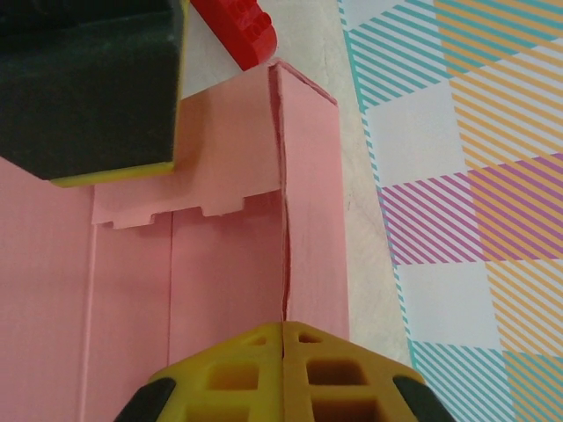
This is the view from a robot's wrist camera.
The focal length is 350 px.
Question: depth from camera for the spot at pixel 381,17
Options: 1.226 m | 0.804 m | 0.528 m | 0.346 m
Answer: 0.346 m

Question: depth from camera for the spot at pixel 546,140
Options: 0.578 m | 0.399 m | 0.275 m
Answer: 0.275 m

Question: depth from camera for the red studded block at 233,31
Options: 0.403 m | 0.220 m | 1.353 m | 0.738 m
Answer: 0.220 m

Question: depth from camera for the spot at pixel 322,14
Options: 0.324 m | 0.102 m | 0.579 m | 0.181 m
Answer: 0.324 m

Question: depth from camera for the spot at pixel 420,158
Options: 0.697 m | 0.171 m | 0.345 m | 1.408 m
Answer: 0.345 m

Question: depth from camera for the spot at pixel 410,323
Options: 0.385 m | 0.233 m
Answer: 0.385 m

